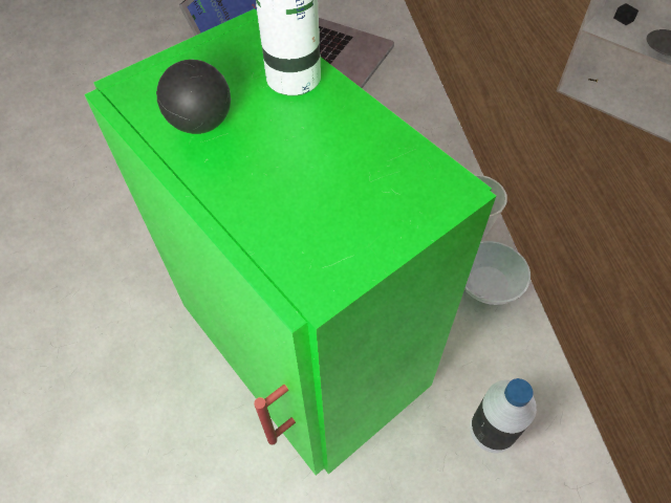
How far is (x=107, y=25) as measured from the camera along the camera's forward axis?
132.6 centimetres

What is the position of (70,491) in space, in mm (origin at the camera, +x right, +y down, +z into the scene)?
(-345, 314, 748)

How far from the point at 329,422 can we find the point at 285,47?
0.371 m

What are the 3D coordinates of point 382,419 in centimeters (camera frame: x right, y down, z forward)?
(6.2, 22.2, 75.4)

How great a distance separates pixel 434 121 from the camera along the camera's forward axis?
44.68 inches

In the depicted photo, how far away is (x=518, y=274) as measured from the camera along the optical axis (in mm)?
908

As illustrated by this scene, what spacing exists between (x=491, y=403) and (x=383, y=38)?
0.880 metres

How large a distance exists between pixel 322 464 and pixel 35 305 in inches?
20.63

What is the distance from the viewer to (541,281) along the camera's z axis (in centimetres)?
192.8

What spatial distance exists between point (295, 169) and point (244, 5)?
79.6 centimetres

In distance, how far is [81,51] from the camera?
127.2cm

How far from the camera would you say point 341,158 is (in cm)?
50.2

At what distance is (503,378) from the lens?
2.717 ft

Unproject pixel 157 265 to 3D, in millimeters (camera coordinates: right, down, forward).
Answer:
(-293, 24, 947)

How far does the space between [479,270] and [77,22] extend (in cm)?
108.7

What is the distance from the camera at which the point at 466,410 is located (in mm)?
802

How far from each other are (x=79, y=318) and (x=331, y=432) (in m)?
0.487

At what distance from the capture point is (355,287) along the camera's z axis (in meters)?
0.427
